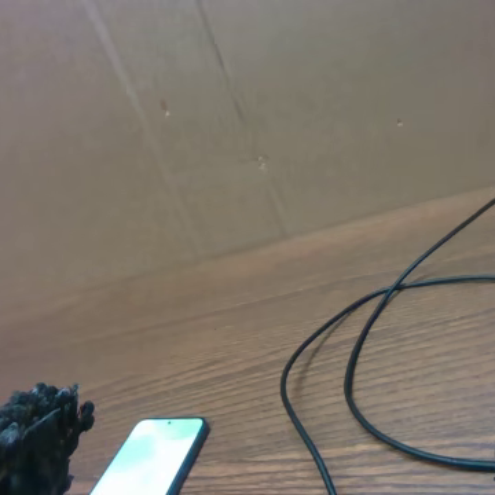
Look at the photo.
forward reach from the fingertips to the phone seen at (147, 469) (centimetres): 16.5
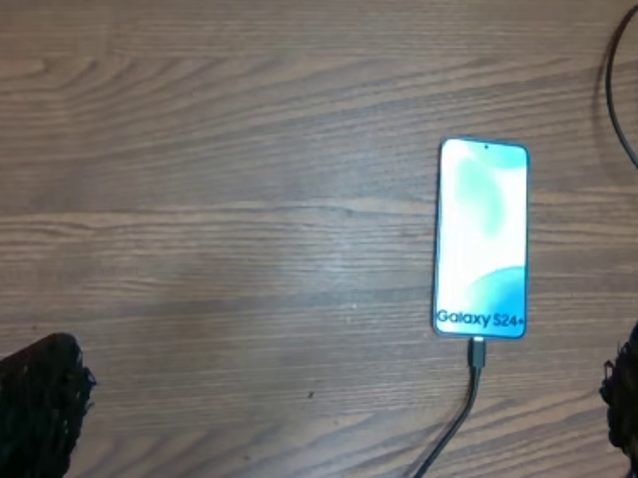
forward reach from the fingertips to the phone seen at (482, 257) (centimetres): 30.2
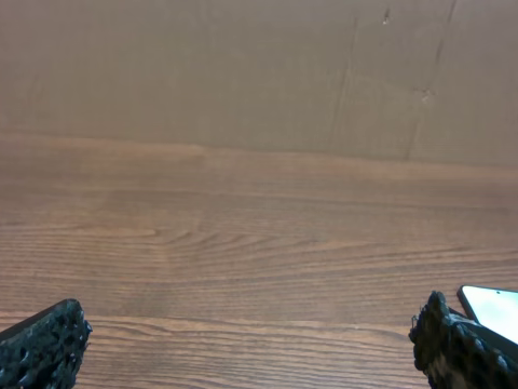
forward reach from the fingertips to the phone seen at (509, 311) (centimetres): 17.2
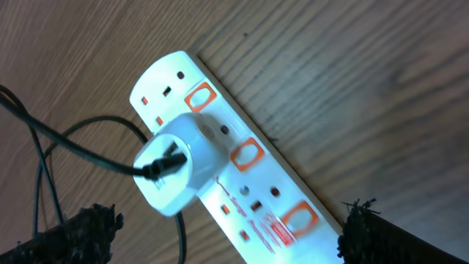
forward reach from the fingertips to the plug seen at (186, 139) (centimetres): 5.5
